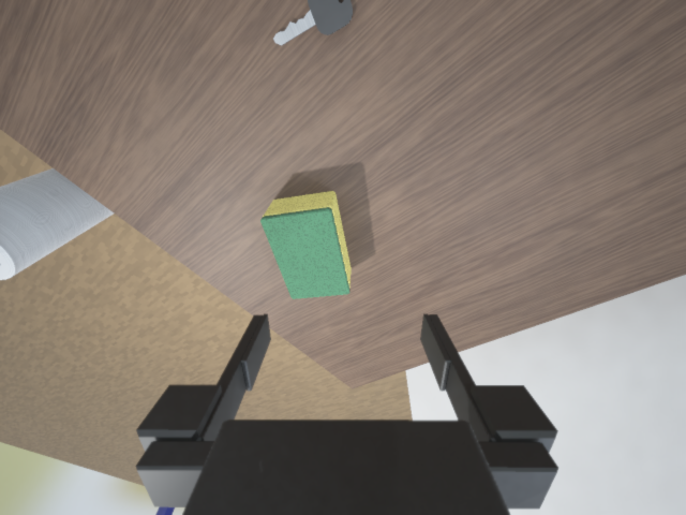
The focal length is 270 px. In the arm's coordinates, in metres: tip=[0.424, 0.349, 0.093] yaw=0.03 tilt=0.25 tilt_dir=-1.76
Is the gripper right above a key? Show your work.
Key: at (319, 16)
Going straight down, the gripper lands at: (354, 178)
Error right in the picture: about -0.025 m
Error up in the picture: about 0.111 m
Picture right, in the arm's axes = (cos(yaw), sin(yaw)) = (cos(0.03), sin(0.03)) = (1.000, 0.030)
Picture up, in the arm's axes = (-sin(yaw), cos(yaw)) = (-0.030, 1.000)
Move = error right * picture right + error up * picture up = -0.025 * (1.000, 0.030) + 0.111 * (-0.030, 1.000) = (-0.028, 0.110) m
New position = tip + move = (0.424, 0.349) + (-0.028, 0.110) = (0.396, 0.459) m
Distance to move = sqrt((-0.028)^2 + 0.110^2) = 0.114 m
Lined up (within 0.02 m)? 0.114 >= 0.02, so no
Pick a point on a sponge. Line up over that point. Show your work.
Sponge: at (309, 245)
Going straight down, the gripper lands at: (354, 178)
Error right in the picture: about -0.038 m
Error up in the picture: about -0.046 m
Picture right, in the arm's axes = (cos(yaw), sin(yaw)) = (cos(0.03), sin(0.03)) = (1.000, 0.030)
Picture up, in the arm's axes = (-sin(yaw), cos(yaw)) = (-0.030, 1.000)
Move = error right * picture right + error up * picture up = -0.038 * (1.000, 0.030) + (-0.046) * (-0.030, 1.000) = (-0.037, -0.047) m
New position = tip + move = (0.424, 0.349) + (-0.037, -0.047) = (0.387, 0.302) m
Distance to move = sqrt((-0.037)^2 + (-0.047)^2) = 0.060 m
Already lined up (within 0.02 m)? 0.060 >= 0.02, so no
